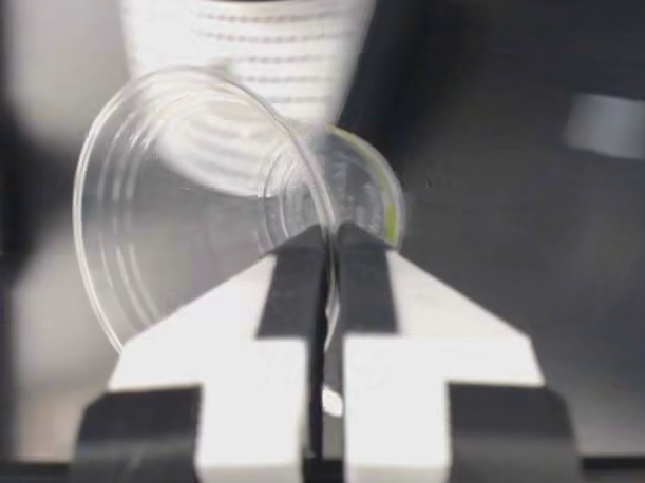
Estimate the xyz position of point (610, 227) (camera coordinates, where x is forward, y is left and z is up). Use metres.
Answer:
(0.228, -0.098, 0.005)

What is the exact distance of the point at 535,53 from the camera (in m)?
0.244

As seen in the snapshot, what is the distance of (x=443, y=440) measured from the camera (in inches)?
2.29

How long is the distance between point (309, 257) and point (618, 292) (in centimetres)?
16.8

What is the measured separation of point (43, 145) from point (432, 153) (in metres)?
0.418

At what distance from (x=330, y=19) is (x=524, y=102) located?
83 millimetres

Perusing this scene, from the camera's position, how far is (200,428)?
2.37 inches

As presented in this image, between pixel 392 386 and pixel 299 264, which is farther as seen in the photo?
pixel 299 264

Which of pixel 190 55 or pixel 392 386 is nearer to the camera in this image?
pixel 392 386

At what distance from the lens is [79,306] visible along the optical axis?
1.828 ft

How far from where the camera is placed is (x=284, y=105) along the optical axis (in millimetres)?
295

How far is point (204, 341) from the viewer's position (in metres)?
0.073

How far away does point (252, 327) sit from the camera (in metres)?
0.076

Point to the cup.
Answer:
[210,228]

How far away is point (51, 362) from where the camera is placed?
608 millimetres

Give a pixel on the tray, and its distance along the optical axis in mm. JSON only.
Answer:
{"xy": [252, 39], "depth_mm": 305}

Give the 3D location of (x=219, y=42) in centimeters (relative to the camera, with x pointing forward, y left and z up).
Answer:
(32.3, 4.9, 9.5)

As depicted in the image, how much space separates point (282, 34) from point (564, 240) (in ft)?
0.479

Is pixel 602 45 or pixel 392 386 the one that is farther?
pixel 602 45
